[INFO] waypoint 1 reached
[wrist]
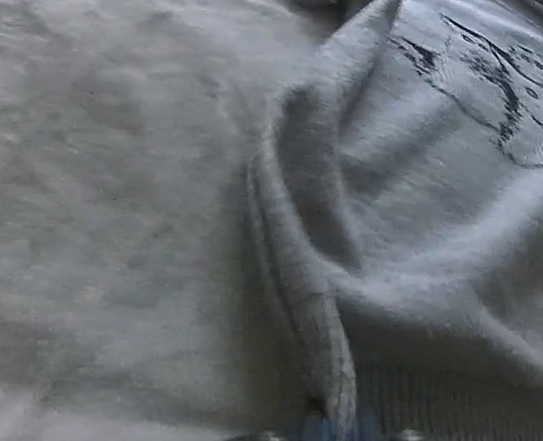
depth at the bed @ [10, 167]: 0.167 meters
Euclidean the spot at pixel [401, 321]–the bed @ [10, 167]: 0.135 meters
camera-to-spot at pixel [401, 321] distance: 0.166 meters
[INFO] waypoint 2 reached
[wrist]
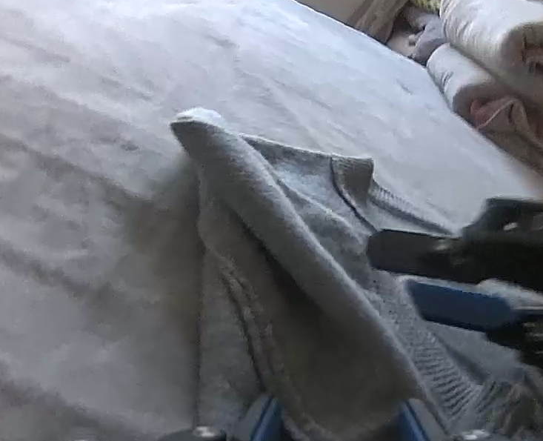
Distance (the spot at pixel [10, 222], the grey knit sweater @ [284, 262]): 0.095 meters
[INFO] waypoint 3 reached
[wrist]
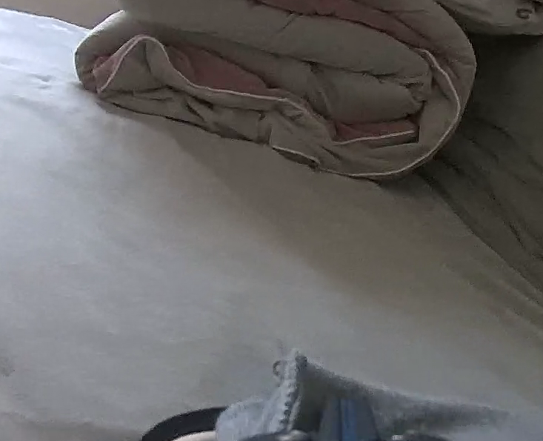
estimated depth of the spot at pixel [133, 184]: 0.398 meters
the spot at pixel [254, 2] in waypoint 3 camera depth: 0.598 meters
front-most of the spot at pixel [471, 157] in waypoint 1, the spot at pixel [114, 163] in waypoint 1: The spot at pixel [114, 163] in waypoint 1
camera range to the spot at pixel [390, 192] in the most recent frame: 0.644 meters
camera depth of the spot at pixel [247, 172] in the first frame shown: 0.202 meters
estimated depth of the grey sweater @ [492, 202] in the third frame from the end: 0.247 meters
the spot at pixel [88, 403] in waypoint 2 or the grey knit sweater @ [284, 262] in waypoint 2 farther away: The grey knit sweater @ [284, 262] in waypoint 2
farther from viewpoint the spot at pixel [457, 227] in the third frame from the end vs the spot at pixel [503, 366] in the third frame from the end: The spot at pixel [457, 227] in the third frame from the end
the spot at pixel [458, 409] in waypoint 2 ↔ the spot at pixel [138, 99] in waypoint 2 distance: 0.234 meters
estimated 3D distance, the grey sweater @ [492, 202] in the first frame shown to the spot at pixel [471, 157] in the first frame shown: 0.028 meters
